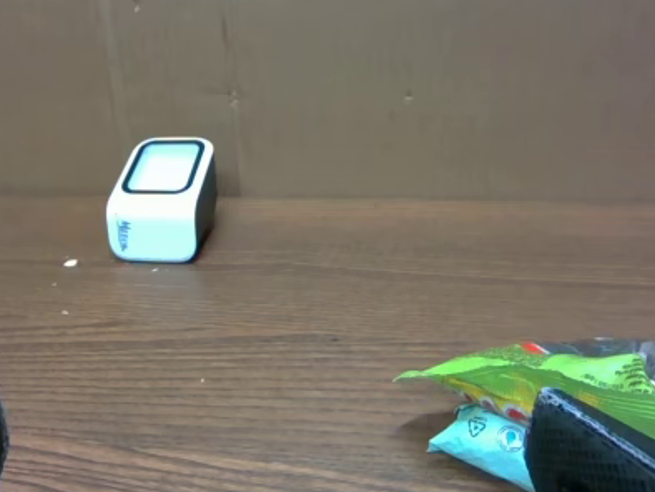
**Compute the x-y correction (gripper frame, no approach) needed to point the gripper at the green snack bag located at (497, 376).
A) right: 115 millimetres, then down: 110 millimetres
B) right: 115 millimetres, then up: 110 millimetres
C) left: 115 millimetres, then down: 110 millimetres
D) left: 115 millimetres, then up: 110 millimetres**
A) right: 115 millimetres, then down: 110 millimetres

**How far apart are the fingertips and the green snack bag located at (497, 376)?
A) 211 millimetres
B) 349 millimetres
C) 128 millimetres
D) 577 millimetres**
A) 211 millimetres

